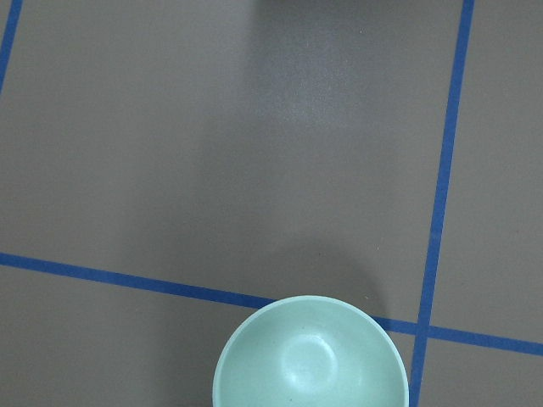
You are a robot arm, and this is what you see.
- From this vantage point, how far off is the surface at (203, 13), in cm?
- ~35.1 centimeters.
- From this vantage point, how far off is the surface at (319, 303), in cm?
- ~28.1 centimeters.
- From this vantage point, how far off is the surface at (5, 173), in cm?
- ~34.0 centimeters.
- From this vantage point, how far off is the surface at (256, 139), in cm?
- ~34.1 centimeters.
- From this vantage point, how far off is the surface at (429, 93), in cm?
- ~34.4 centimeters.
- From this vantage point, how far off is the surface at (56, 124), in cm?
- ~34.3 centimeters.
